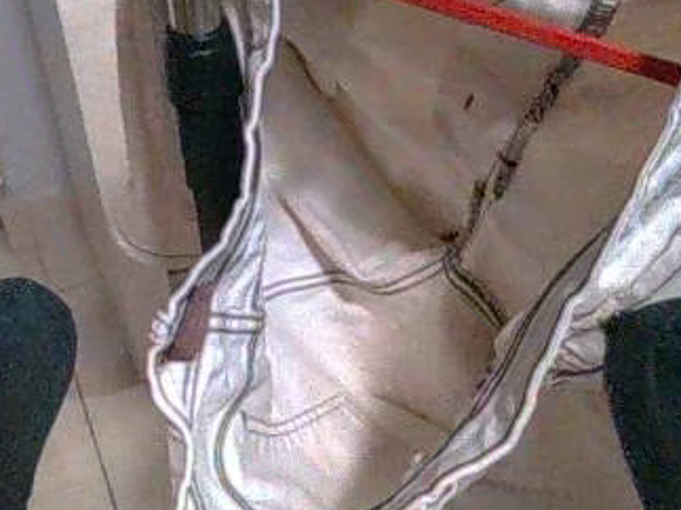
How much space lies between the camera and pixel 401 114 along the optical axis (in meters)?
0.42

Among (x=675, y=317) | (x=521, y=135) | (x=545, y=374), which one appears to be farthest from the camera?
(x=521, y=135)

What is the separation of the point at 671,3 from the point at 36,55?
0.98 m

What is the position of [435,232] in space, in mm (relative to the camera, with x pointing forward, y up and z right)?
(456, 11, 49)

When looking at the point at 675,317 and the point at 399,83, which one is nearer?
the point at 675,317

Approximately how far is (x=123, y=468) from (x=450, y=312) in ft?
2.37

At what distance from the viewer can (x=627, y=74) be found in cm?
33.3

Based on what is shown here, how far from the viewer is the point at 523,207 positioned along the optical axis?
1.279 ft

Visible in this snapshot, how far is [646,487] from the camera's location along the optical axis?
0.10 metres

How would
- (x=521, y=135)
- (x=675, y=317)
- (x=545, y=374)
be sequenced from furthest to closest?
1. (x=521, y=135)
2. (x=545, y=374)
3. (x=675, y=317)

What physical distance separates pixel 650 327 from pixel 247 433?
317 millimetres

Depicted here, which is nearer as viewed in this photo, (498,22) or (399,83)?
(498,22)

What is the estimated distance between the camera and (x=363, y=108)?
436 millimetres

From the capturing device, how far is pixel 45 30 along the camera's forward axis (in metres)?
0.87

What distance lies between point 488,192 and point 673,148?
15.1cm

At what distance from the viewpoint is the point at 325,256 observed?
45.6cm

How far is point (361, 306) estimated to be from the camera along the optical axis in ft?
1.48

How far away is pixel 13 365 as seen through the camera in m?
0.08

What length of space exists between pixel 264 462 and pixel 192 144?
0.15 metres

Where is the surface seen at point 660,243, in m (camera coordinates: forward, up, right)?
(0.276, 0.003, 0.099)

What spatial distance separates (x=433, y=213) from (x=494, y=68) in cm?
9.2

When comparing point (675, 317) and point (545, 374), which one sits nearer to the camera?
point (675, 317)

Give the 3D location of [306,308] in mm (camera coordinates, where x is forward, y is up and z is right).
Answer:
(446, -28, -18)
